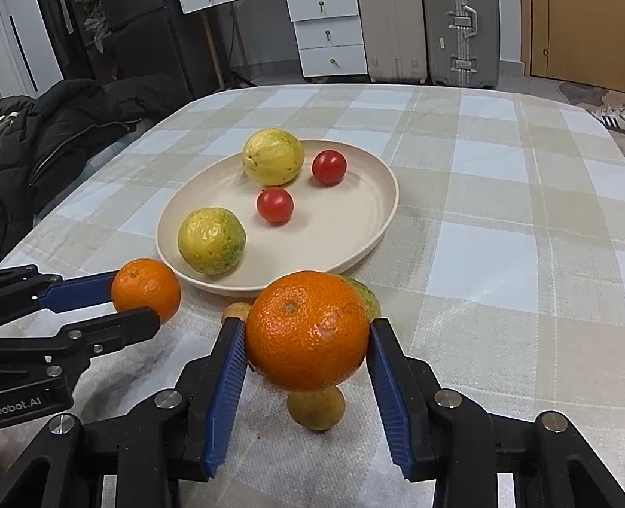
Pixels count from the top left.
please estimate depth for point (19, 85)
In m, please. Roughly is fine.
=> about 2.16 meters
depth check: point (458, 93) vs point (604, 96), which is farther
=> point (604, 96)
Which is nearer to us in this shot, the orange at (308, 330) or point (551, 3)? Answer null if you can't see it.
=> the orange at (308, 330)
